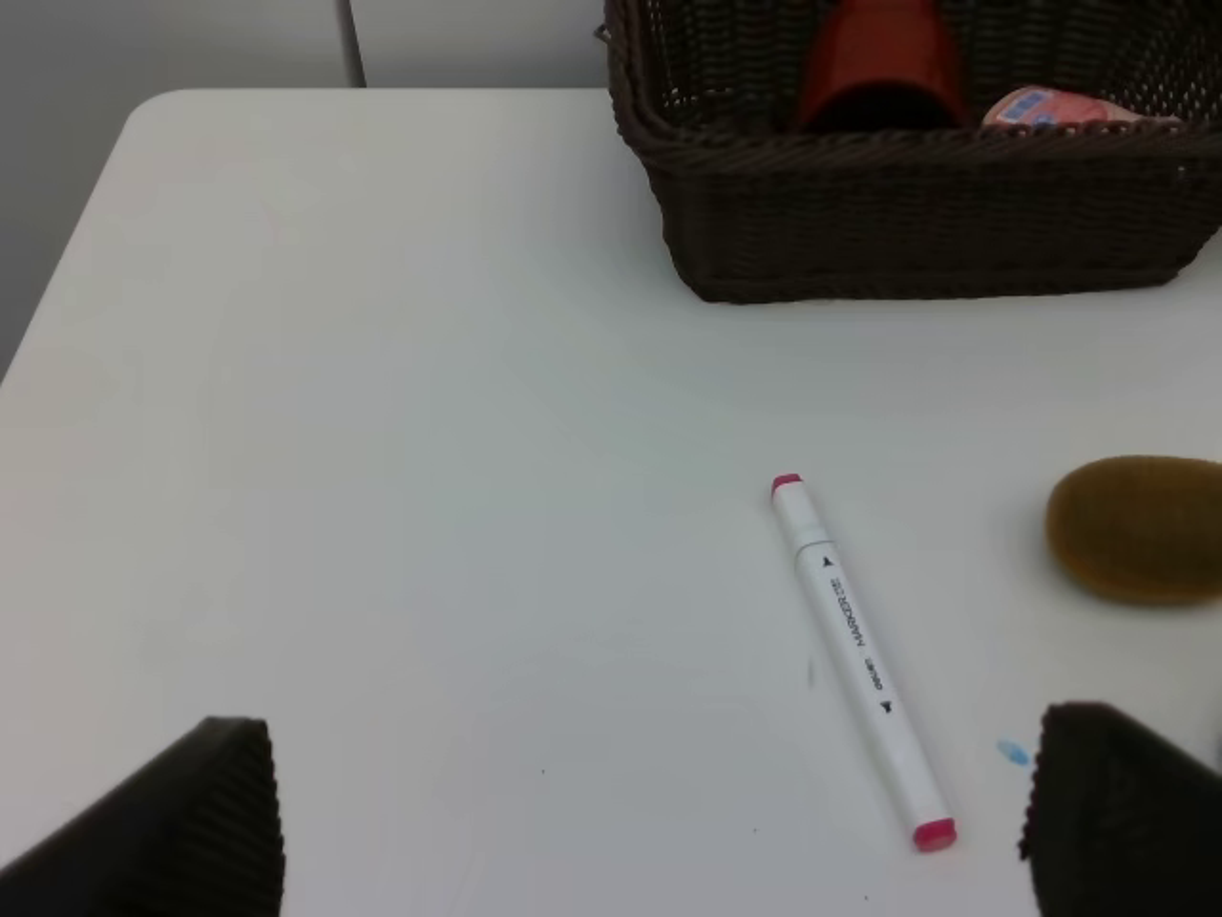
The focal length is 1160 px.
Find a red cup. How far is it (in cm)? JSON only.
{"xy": [884, 56], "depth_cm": 52.6}
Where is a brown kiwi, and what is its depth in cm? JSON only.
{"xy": [1135, 520], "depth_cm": 43.7}
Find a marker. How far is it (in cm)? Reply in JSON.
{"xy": [867, 682], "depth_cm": 41.3}
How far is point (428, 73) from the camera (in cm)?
68.2
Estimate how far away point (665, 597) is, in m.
0.445
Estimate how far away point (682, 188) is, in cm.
48.2
